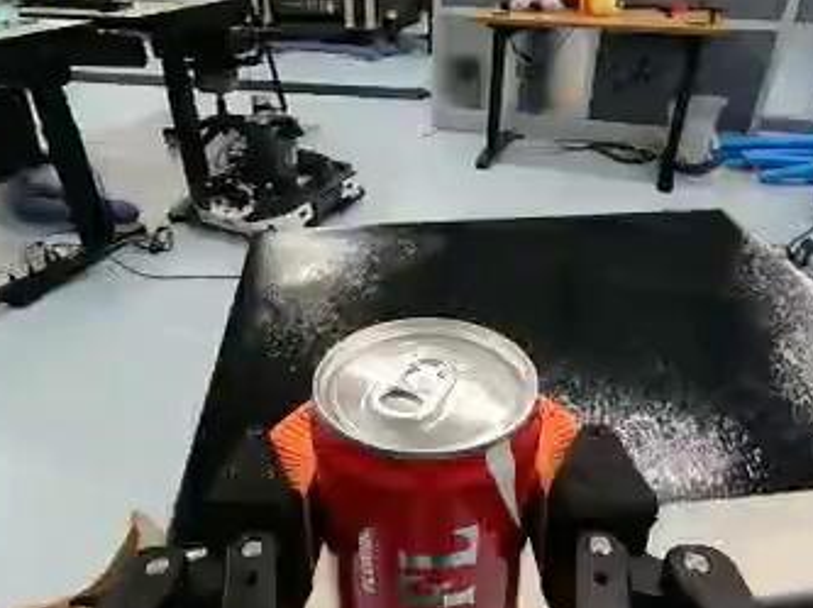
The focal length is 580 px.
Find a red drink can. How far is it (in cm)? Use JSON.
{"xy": [423, 531], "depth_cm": 13.5}
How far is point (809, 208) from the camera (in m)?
2.549
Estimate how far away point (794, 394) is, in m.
0.357
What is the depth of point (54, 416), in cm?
145.7
